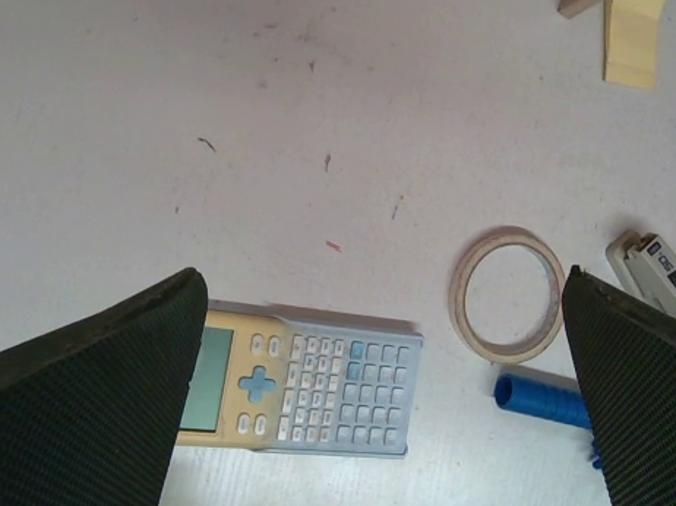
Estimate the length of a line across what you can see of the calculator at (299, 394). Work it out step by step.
Physical span: about 8.2 cm
Opposite edges: (294, 452), (306, 317)
Apparent span = sqrt((306 - 294)^2 + (452 - 317)^2) = 136 px
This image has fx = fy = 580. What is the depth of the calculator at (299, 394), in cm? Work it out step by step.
Depth = focal length * physical span / apparent span = 580 * 8.2 / 136 = 35.0 cm
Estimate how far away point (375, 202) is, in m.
0.384
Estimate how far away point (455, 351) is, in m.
0.401
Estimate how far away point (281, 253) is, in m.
0.362
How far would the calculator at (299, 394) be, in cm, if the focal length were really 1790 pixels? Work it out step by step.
Depth = focal length * physical span / apparent span = 1790 * 8.2 / 136 = 107.9 cm
